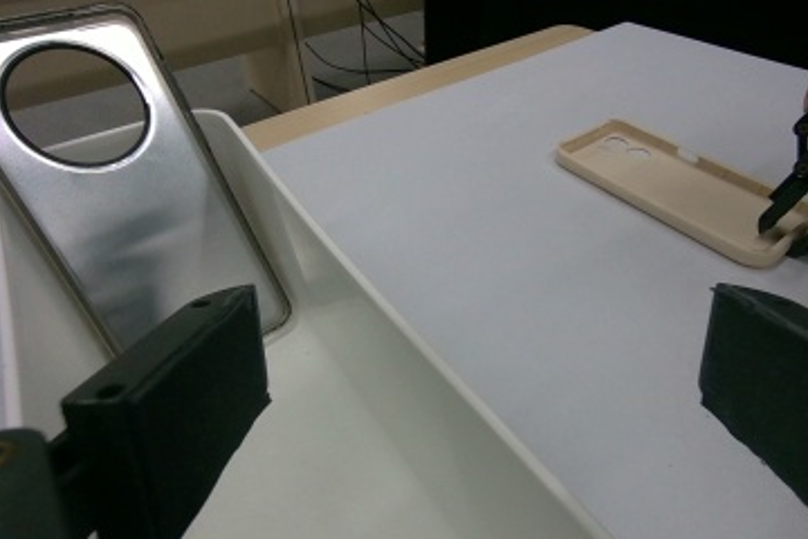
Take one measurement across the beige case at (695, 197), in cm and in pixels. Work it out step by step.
True size ~ 16.7 cm
Edges: (568, 142), (792, 240)
Size in the image = sqrt((792 - 568)**2 + (240 - 142)**2) = 244 px
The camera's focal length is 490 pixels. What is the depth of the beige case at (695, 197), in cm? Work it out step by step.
Depth = focal length * true size / size in the image = 490 * 16.7 / 244 = 33.5 cm
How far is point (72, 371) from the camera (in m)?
0.166
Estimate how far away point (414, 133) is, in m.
0.415
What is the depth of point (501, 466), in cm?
12.1
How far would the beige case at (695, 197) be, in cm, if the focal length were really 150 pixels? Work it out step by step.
Depth = focal length * true size / size in the image = 150 * 16.7 / 244 = 10.3 cm
